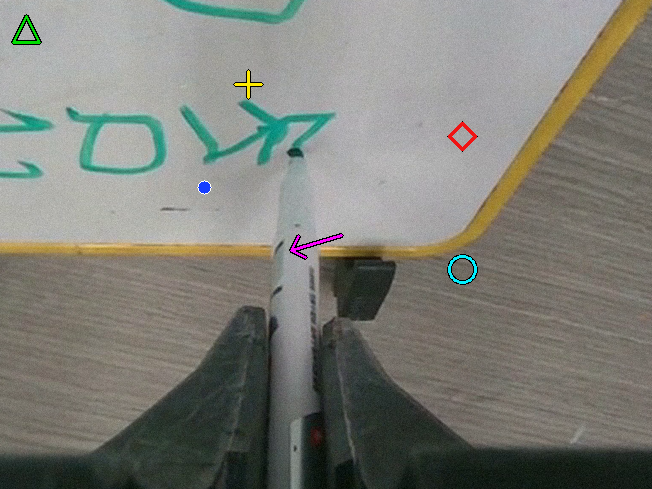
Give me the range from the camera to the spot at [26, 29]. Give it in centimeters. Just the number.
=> 14.0
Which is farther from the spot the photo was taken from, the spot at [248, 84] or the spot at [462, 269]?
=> spot at [462, 269]
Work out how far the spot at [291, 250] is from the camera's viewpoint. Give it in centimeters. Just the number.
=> 15.3
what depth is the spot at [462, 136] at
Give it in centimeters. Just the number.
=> 18.2
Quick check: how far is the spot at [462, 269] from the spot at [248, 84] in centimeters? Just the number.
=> 14.3
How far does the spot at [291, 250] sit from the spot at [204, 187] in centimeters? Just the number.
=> 5.3
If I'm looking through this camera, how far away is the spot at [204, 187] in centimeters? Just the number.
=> 19.7
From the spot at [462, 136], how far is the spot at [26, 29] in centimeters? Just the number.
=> 10.2
